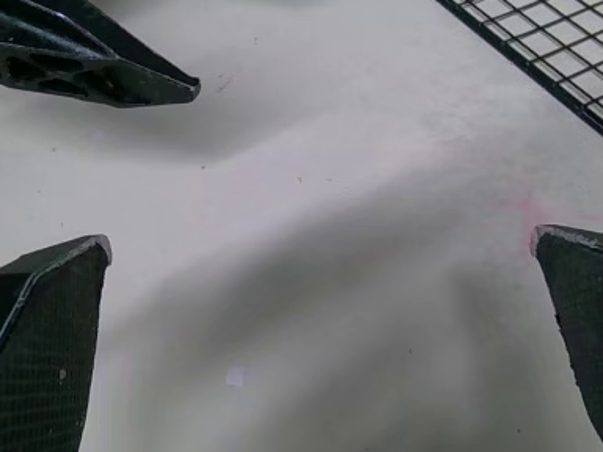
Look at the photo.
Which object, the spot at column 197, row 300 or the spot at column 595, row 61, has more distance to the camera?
The spot at column 595, row 61
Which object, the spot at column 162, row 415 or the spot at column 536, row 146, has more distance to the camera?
The spot at column 536, row 146
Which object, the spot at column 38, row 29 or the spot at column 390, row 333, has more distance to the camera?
The spot at column 390, row 333
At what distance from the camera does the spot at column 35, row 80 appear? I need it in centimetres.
Roughly 12.6 centimeters
